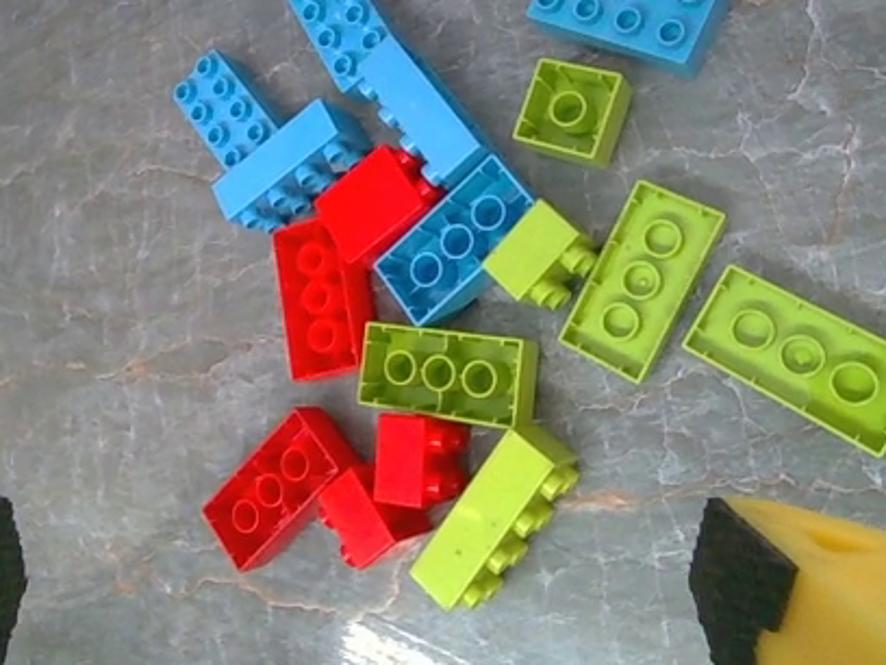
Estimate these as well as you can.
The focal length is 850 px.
Q1. Taking x to grow rightward, would the offset dx = x_centre - x_object for the lime green brick at pixel (x=630, y=300) be negative or positive?
A1. negative

Q2. In image coordinates where y increases downward, which object has the bigger y value: the longer lime brick at pixel (x=528, y=472) or the small light blue brick at pixel (x=626, y=5)?
A2. the longer lime brick

Q3. Is it false that the small light blue brick at pixel (x=626, y=5) sits left of the photo's centre?
A3. yes

